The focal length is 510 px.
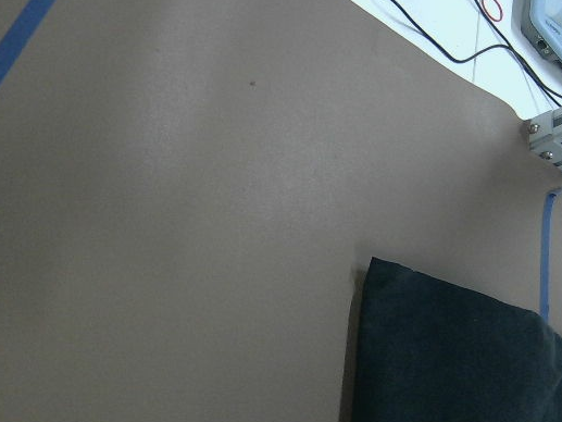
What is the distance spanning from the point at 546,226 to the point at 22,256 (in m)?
0.390

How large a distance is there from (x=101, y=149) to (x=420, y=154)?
0.737ft

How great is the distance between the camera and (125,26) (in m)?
0.279

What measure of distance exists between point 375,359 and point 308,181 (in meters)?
0.113

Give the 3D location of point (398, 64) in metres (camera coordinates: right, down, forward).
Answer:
(0.090, -0.113, 0.386)

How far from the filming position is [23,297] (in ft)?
0.720

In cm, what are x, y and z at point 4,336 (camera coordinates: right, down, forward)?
(-11.5, 5.2, 21.2)

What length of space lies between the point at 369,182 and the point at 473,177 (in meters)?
0.106

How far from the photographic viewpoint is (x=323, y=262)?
302 mm

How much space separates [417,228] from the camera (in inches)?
13.72

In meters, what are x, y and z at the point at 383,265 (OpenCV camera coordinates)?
(0.064, 0.035, 0.319)

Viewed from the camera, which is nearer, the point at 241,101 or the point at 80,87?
the point at 80,87

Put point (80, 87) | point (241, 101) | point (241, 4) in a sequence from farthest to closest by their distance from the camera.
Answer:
point (241, 4)
point (241, 101)
point (80, 87)

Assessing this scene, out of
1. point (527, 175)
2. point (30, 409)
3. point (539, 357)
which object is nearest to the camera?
point (30, 409)

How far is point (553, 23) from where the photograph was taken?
2.275 ft

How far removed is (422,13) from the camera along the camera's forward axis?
59.5 cm

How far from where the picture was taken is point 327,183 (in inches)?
12.59

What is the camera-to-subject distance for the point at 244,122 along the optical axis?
301 millimetres

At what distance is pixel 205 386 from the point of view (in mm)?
248

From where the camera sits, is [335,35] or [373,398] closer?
[373,398]

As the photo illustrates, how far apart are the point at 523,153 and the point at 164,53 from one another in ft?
1.027

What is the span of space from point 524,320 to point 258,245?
0.642ft

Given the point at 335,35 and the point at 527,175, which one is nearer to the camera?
the point at 335,35
